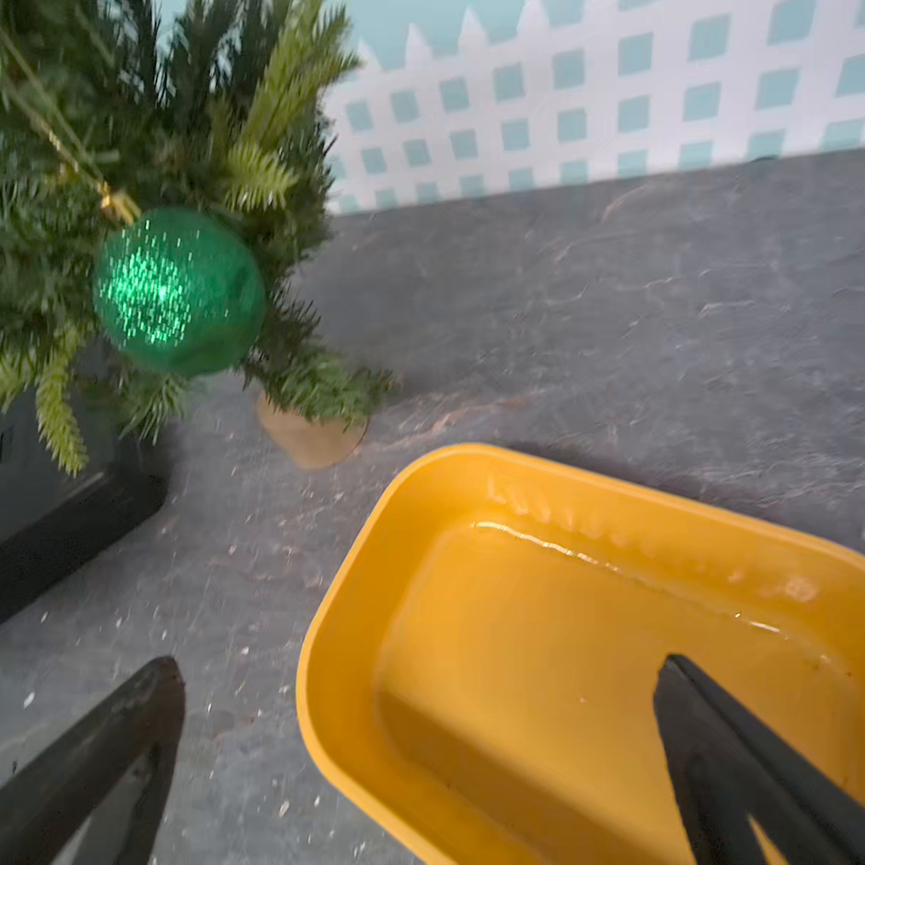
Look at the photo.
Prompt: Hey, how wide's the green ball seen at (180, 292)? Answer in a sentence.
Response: To fit around the green ball seen at (180, 292), the fingers should spread 5.9 cm.

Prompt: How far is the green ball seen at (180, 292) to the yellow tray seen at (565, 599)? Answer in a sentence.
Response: The distance of the green ball seen at (180, 292) from the yellow tray seen at (565, 599) is about 23.9 cm.

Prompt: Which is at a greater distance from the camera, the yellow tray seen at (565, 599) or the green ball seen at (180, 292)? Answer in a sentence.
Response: Between the yellow tray seen at (565, 599) and the green ball seen at (180, 292), the object deeper in the scene is the yellow tray.

